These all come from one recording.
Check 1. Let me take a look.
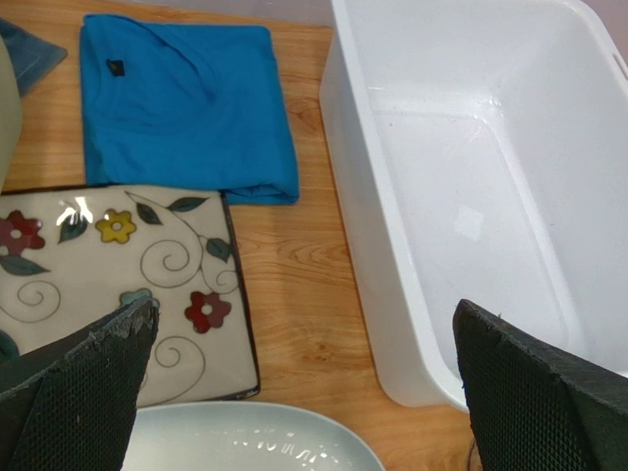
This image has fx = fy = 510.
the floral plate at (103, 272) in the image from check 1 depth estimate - 44 centimetres
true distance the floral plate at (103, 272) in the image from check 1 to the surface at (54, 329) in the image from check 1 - 6 centimetres
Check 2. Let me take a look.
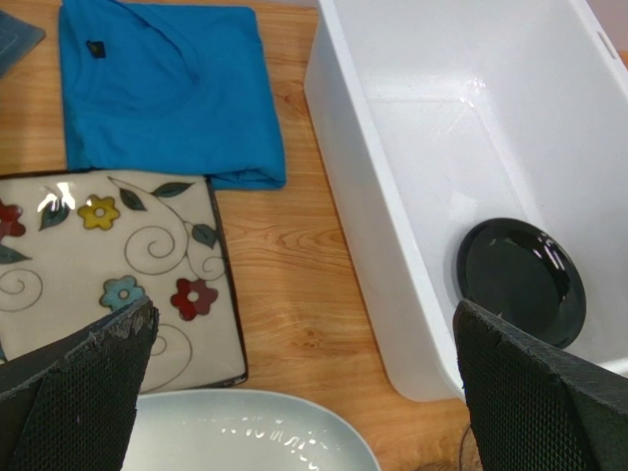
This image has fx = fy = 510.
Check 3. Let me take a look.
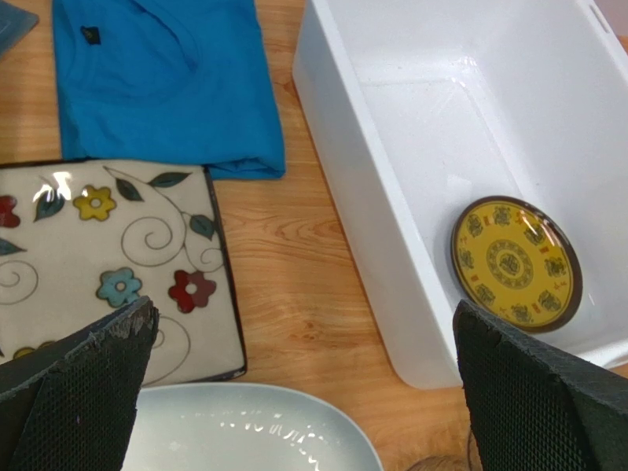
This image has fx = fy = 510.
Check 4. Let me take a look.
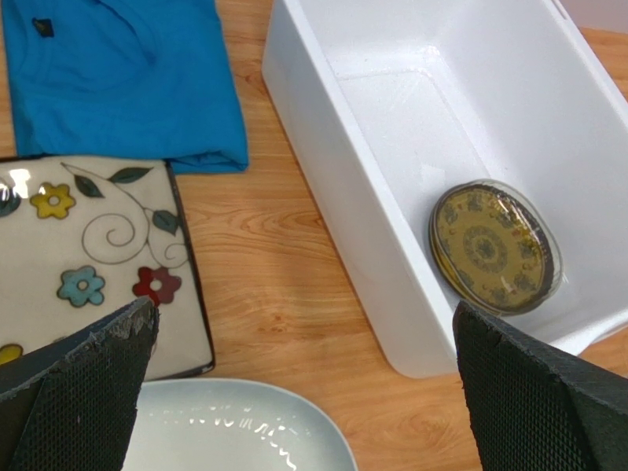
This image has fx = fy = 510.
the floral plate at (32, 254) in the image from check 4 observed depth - 41 centimetres
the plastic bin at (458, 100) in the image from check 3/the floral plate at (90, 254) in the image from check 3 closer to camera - the floral plate
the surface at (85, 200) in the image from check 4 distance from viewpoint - 44 centimetres
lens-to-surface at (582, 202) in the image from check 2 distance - 55 centimetres
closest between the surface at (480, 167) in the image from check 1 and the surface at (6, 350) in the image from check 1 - the surface at (6, 350) in the image from check 1
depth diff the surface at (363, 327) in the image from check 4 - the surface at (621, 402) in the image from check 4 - 41 centimetres
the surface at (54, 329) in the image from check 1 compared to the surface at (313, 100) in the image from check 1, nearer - the surface at (54, 329) in the image from check 1
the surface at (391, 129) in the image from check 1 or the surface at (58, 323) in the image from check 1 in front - the surface at (58, 323) in the image from check 1
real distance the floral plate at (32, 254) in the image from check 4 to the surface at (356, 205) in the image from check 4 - 27 centimetres
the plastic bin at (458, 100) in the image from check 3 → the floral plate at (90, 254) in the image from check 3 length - 46 centimetres
